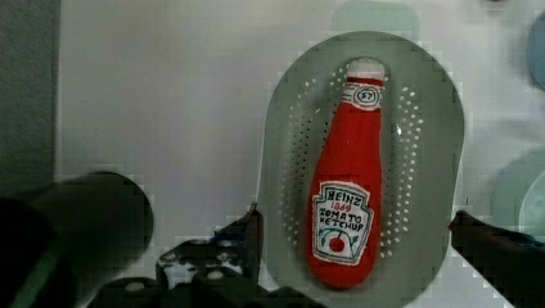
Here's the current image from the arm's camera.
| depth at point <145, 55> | 15.3 in |
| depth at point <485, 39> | 14.7 in |
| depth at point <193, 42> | 15.4 in |
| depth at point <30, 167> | 14.9 in |
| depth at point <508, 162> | 14.8 in |
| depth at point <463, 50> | 14.6 in |
